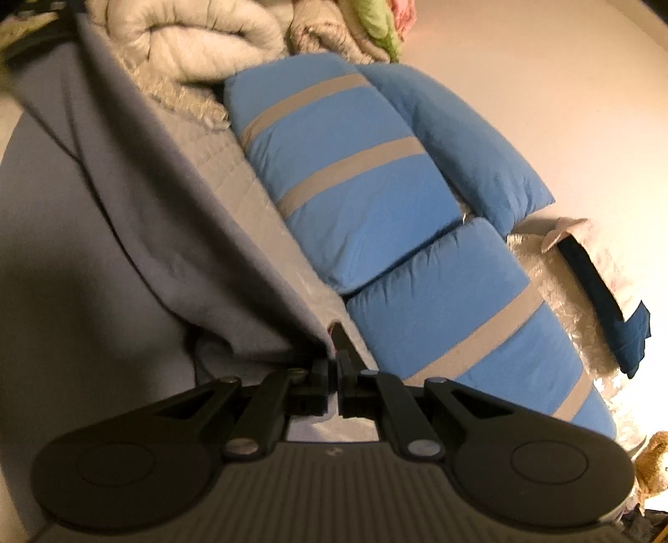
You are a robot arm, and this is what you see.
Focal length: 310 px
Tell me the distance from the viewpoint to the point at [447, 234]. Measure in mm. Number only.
539
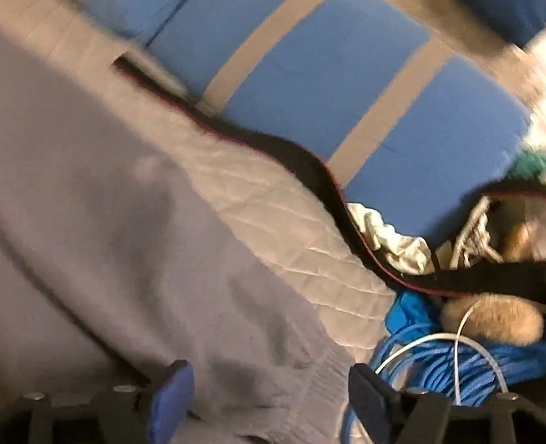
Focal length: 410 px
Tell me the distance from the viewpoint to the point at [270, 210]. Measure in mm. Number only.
472
